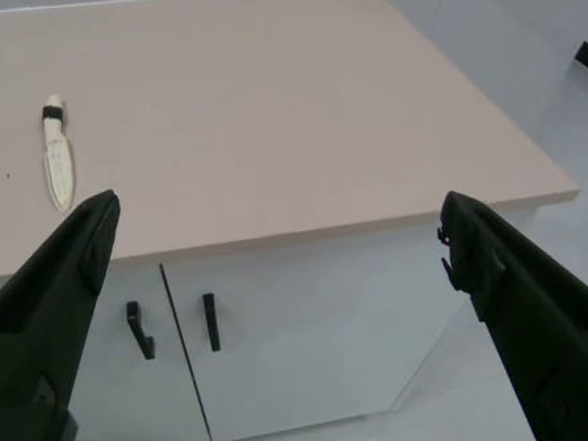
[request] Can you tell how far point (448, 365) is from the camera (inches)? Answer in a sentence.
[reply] The distance between the lens and point (448, 365) is 41.6 inches.
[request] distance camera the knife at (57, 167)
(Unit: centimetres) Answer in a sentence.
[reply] The camera is separated from the knife at (57, 167) by 39.3 centimetres.
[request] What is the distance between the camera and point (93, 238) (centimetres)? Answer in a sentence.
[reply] Point (93, 238) appears at a camera distance of 9.6 centimetres.
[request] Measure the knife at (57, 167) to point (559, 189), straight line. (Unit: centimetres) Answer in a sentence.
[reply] The direct distance between the knife at (57, 167) and point (559, 189) works out to 50.1 centimetres.
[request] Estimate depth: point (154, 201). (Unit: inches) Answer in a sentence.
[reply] Looking through the camera, point (154, 201) is about 15.1 inches away.
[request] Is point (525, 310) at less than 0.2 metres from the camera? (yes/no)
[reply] yes
